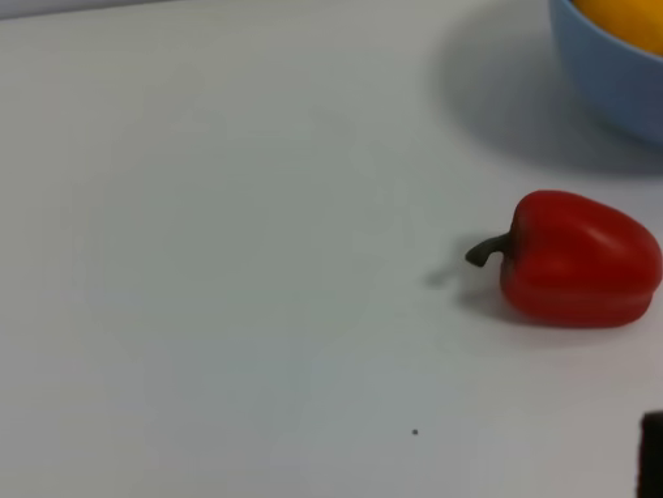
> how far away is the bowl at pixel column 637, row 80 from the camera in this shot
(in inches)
It's 18.5in away.
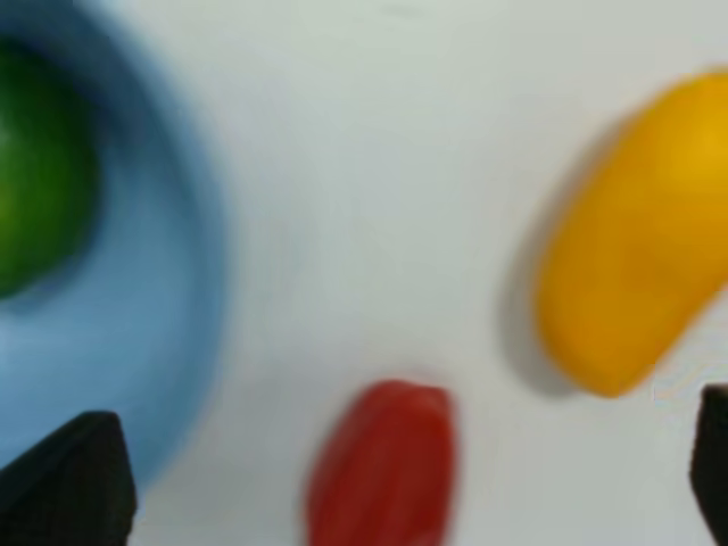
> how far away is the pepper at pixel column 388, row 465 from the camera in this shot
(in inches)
It's 11.8in away.
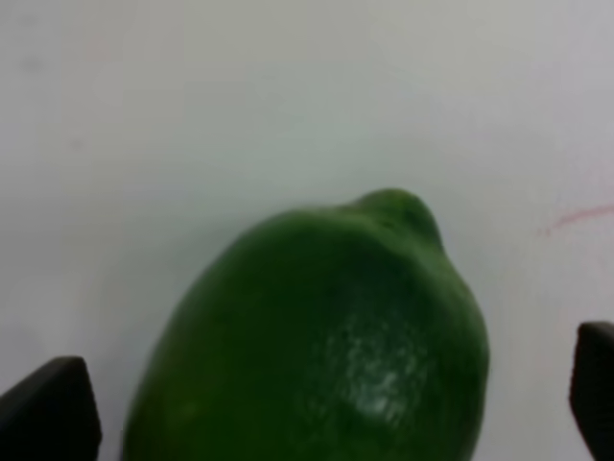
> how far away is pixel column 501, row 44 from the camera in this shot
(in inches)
It's 6.4in away.
